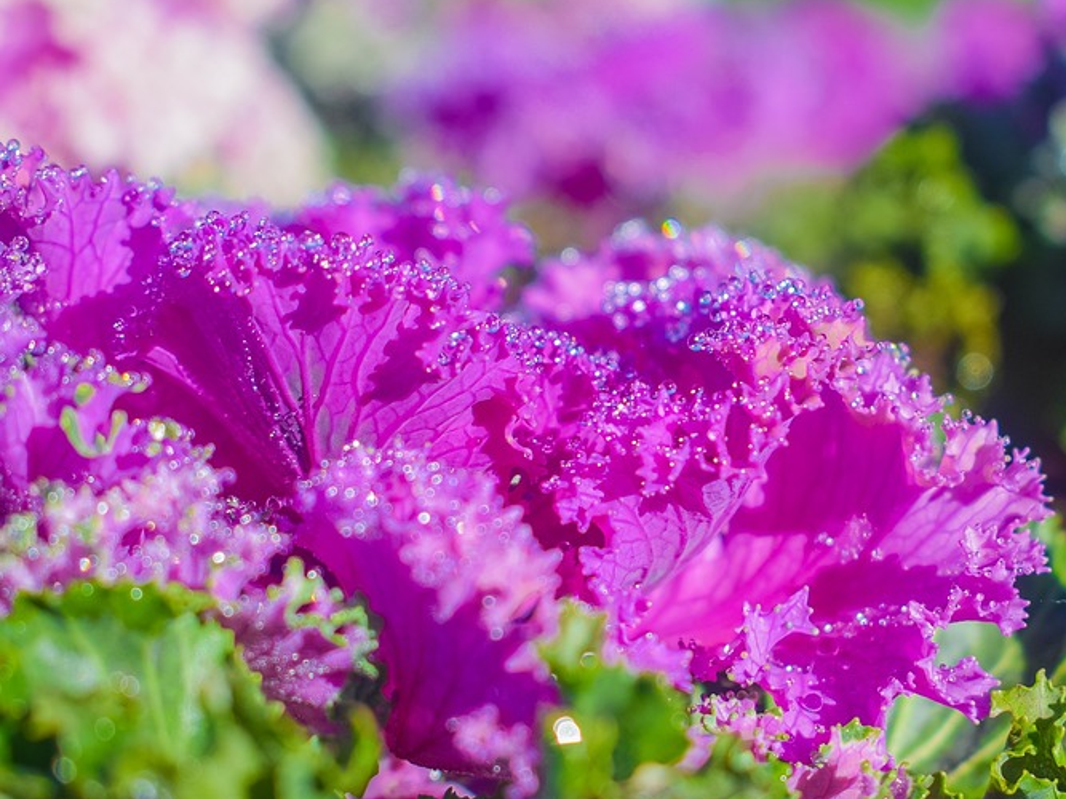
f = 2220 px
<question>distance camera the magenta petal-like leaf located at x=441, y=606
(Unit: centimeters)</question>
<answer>36.1</answer>
